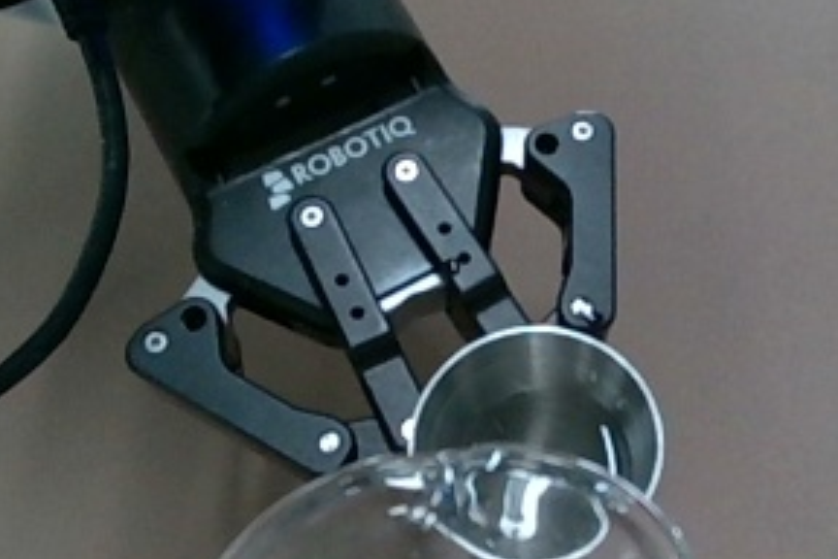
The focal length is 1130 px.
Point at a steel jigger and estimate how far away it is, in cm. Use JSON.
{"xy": [542, 423], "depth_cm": 22.0}
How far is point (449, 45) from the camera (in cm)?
43.3
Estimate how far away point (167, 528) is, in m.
0.364
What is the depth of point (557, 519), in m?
0.141
